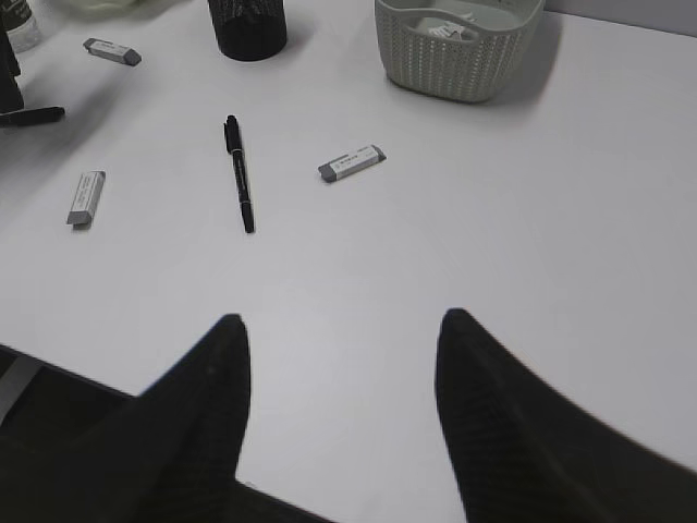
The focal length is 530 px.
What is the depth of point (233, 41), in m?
0.567
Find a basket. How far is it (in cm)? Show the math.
Pixel: (453, 49)
Endpoints: (380, 51), (524, 51)
Apparent span = 524 - 380 = 144 px
Actual span ≈ 13.3 cm
Depth = focal length × actual span / apparent span = 530 × 13.3 / 144 = 49.0 cm
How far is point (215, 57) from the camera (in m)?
0.584
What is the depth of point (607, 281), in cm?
40.6
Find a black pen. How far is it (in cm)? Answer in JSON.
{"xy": [233, 142], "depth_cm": 49.2}
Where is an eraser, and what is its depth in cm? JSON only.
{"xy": [100, 48], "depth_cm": 58.4}
